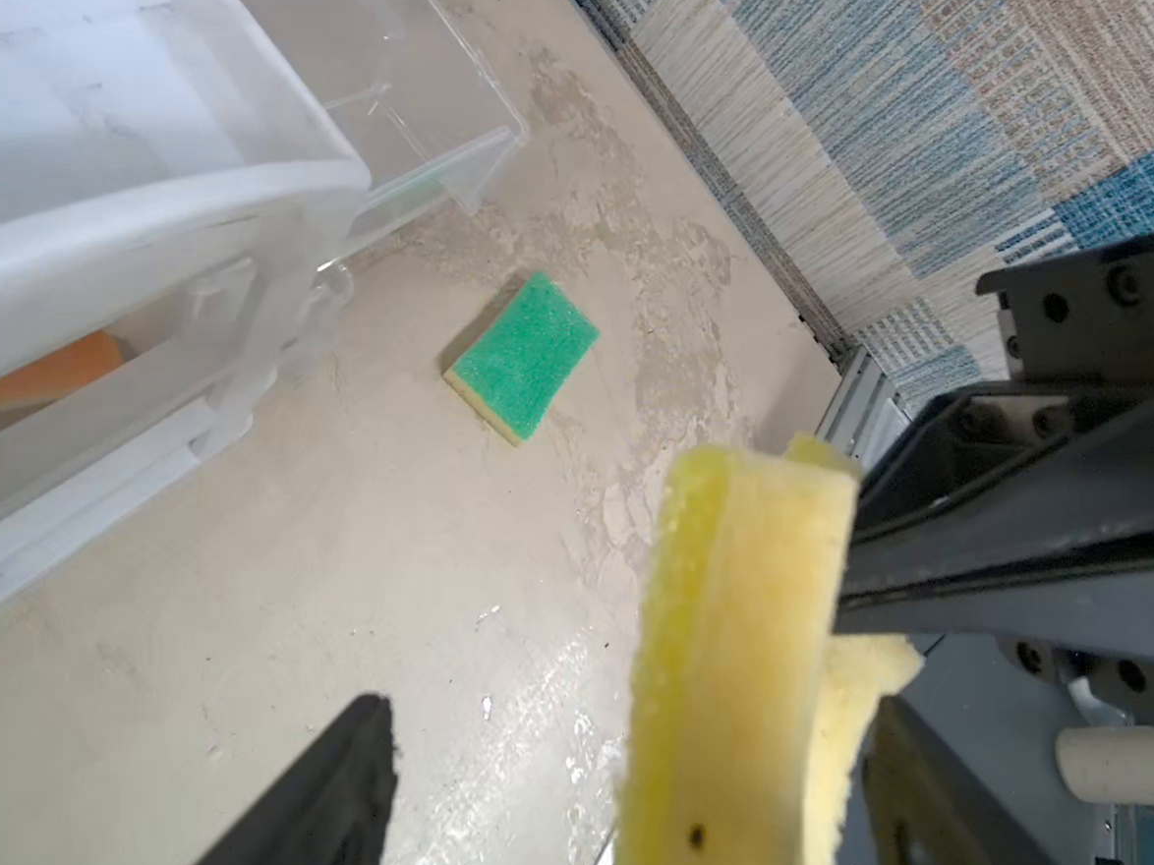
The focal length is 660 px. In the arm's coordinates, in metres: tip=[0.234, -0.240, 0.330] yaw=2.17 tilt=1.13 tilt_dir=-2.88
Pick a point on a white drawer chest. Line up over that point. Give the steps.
White drawer chest: at (32, 244)
Where the gripper would land: (638, 730)
Gap right in the image ≈ -0.099 m
Gap up in the image ≈ 0.073 m
Image right, in the arm's axes = (cos(yaw), sin(yaw)) = (cos(2.17), sin(2.17)) = (-0.564, 0.826)
Image up, in the arm's axes = (-sin(yaw), cos(yaw)) = (-0.826, -0.564)
Move = gap right × image right + gap up × image up = -0.099 × (-0.564, 0.826) + 0.073 × (-0.826, -0.564) = (-0.004, -0.123) m
New position = tip + move = (0.234, -0.240) + (-0.004, -0.123) = (0.230, -0.363) m
Length of the move = √((-0.004)² + (-0.123)²) = 0.123 m
Lined up before moving (within 0.02 m)? 0.123 ≥ 0.02, so no
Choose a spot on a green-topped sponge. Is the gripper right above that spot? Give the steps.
Green-topped sponge: at (520, 350)
Where the gripper would land: (638, 730)
Gap right in the image ≈ 0.099 m, after correcting for the viewing angle (in raw pixels, the point is left of the landing spot)
Gap up in the image ≈ 0.248 m
Image right, in the arm's axes = (cos(yaw), sin(yaw)) = (cos(2.17), sin(2.17)) = (-0.564, 0.826)
Image up, in the arm's axes = (-sin(yaw), cos(yaw)) = (-0.826, -0.564)
Move = gap right × image right + gap up × image up = 0.099 × (-0.564, 0.826) + 0.248 × (-0.826, -0.564) = (-0.261, -0.058) m
New position = tip + move = (0.234, -0.240) + (-0.261, -0.058) = (-0.027, -0.298) m
Length of the move = √((-0.261)² + (-0.058)²) = 0.267 m
Lined up (within 0.02 m)? 0.267 ≥ 0.02, so no
